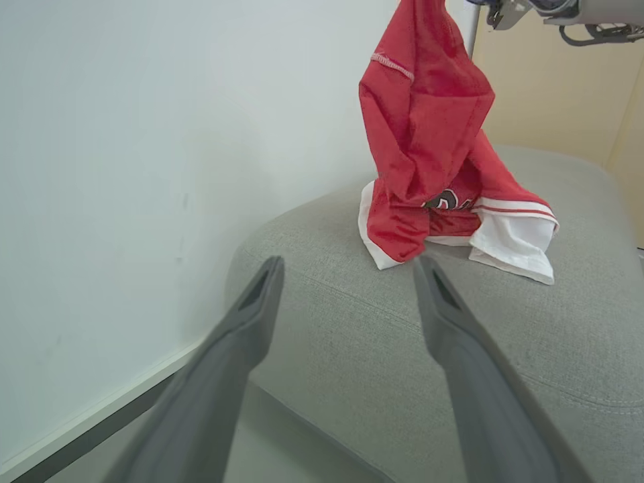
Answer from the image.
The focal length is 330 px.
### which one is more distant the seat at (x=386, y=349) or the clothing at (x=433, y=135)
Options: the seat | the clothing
the seat

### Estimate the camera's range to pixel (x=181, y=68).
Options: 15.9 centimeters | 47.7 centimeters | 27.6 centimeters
47.7 centimeters

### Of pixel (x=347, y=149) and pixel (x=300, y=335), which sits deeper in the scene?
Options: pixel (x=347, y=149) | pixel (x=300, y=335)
pixel (x=347, y=149)

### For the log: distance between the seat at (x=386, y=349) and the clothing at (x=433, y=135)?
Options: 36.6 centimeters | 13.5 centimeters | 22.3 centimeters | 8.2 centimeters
22.3 centimeters

